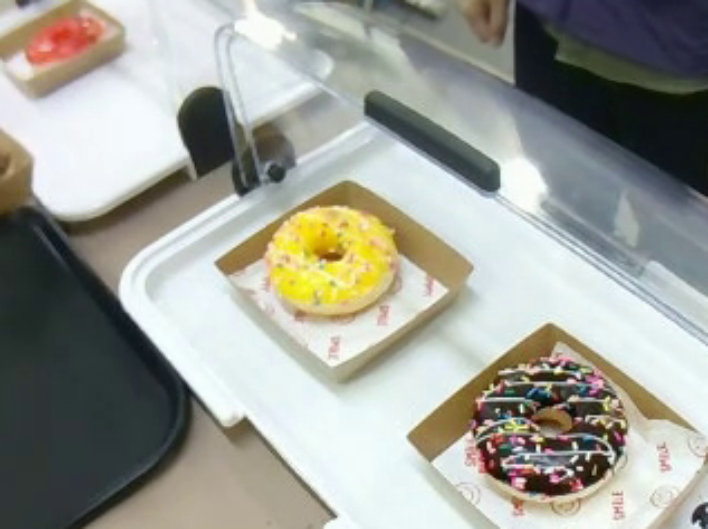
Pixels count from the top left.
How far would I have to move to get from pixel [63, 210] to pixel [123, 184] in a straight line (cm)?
5.7 cm
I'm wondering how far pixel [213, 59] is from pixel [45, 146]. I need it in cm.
23.9 cm
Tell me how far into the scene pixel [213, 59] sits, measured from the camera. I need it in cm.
61.0 cm
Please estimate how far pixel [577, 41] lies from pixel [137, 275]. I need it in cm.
48.5 cm
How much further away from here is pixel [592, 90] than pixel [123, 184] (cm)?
18.2 cm
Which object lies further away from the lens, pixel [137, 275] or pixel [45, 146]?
pixel [45, 146]
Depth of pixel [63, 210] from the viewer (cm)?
66.0 cm
